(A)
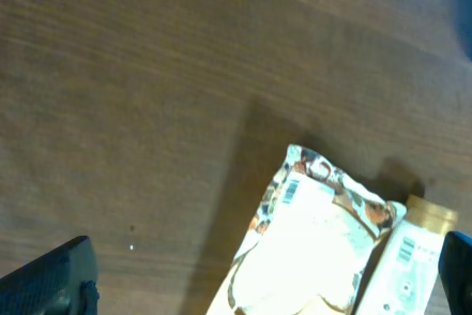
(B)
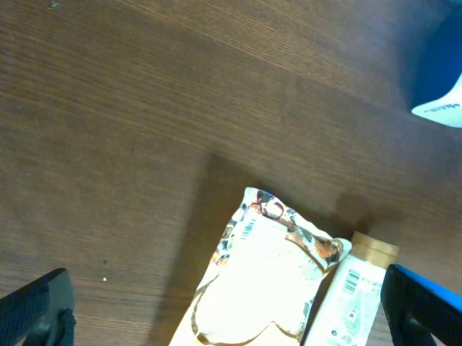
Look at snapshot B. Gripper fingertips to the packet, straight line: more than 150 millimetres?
Yes
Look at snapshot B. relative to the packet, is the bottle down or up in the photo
Down
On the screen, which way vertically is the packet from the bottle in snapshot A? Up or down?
Up
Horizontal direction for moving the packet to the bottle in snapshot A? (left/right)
Right
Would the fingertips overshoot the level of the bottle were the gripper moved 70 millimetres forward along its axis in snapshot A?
No
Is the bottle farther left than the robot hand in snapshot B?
No
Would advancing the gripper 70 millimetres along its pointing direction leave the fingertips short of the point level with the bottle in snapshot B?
Yes
